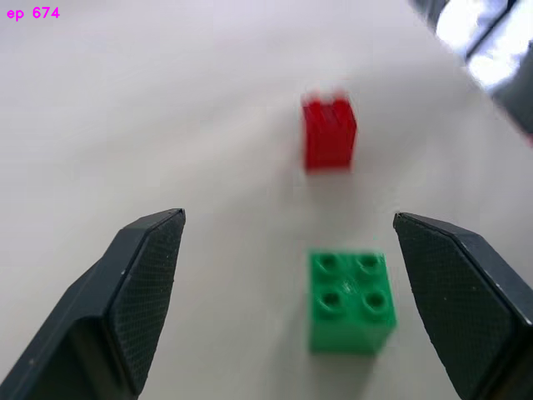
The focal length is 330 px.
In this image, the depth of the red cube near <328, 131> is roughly 0.20 metres.
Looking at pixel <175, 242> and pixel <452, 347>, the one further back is pixel <175, 242>.
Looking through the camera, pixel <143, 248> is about 0.07 metres away.
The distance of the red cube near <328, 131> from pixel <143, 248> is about 0.16 metres.
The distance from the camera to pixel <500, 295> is 0.06 metres.
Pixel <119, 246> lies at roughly 0.07 metres from the camera.
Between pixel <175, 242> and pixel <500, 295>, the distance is 0.08 metres.
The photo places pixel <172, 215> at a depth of 0.09 metres.
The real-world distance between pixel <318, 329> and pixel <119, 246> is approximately 0.09 metres.
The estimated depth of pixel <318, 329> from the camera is 0.13 metres.
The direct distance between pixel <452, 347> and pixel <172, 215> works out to 0.08 metres.
